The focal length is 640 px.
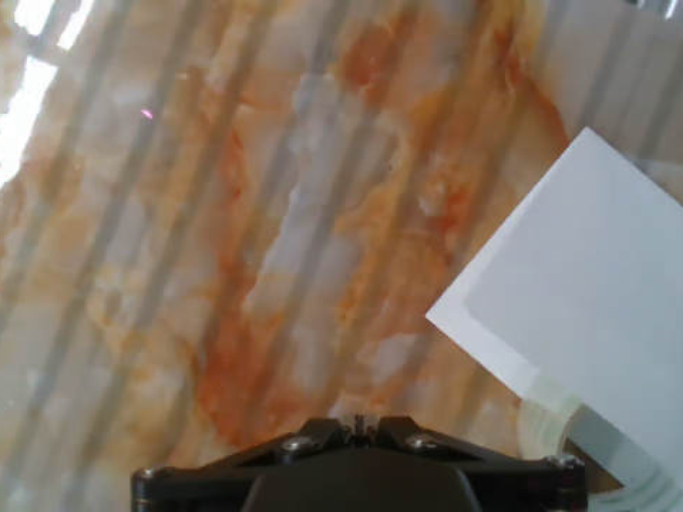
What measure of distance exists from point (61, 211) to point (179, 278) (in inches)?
3.15

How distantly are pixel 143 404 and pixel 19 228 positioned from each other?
0.128 metres

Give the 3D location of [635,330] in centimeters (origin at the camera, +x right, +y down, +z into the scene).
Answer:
(17.0, 4.3, 36.5)

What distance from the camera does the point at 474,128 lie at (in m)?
0.378

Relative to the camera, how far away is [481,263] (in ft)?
1.244

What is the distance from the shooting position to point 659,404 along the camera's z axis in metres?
0.323

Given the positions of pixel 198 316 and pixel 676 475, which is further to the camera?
pixel 198 316

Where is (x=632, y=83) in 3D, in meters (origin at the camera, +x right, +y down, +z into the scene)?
(0.172, -0.102, 0.372)

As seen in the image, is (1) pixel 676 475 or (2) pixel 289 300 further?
(2) pixel 289 300

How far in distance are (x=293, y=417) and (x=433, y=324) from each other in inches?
3.94

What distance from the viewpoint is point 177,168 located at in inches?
15.25

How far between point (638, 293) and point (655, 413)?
3.10 inches

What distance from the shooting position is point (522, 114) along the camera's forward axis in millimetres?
376

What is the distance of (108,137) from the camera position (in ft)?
1.276

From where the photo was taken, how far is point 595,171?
1.219 ft

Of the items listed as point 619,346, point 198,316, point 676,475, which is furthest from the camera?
point 198,316

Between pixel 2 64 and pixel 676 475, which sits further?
pixel 2 64

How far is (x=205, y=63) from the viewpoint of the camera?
38.4cm

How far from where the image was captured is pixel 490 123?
37.7cm

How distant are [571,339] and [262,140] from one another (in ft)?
0.705

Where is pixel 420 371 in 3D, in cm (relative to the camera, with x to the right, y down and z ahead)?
(4.7, 6.9, 38.4)

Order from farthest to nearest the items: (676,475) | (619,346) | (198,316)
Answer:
(198,316), (619,346), (676,475)

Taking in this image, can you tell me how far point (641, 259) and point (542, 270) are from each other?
0.190ft
